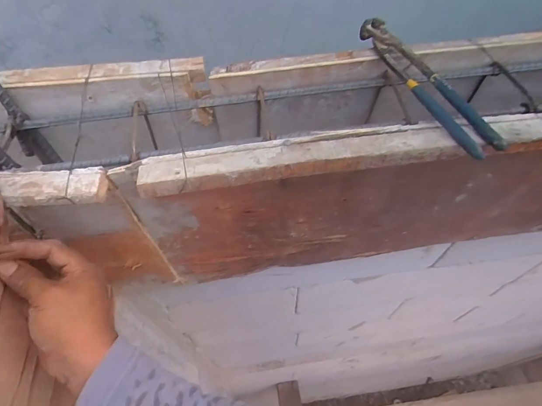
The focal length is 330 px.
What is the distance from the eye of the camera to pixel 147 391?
29.8 centimetres

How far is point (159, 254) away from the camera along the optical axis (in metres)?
0.474

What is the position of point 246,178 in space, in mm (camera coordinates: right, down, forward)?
(-24, -24, 325)

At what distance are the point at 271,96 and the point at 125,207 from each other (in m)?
0.218

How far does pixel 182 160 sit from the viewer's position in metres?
0.327

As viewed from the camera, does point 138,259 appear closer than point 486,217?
Yes

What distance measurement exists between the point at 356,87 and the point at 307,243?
0.235 meters

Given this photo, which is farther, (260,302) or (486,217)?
(260,302)

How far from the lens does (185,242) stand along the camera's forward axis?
46.7 centimetres

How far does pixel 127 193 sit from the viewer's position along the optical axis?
35.8cm

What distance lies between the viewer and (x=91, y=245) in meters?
0.431

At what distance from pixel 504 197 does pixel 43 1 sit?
1.226 metres

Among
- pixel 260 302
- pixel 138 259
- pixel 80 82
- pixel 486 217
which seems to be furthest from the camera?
pixel 260 302

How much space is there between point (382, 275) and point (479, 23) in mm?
545

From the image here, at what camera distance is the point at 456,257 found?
2.544ft

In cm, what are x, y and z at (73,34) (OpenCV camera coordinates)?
(-60.9, -51.9, 102.8)

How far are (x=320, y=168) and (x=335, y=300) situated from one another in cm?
71.1

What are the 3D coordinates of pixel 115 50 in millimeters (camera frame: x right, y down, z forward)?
(-505, -493, 1081)

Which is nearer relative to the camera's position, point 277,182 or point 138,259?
point 277,182

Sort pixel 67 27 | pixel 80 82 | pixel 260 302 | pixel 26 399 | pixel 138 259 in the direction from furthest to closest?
pixel 67 27, pixel 260 302, pixel 138 259, pixel 80 82, pixel 26 399

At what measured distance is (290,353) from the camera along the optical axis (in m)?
1.404

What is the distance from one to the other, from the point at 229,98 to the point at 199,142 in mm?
99

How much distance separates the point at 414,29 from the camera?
827 mm
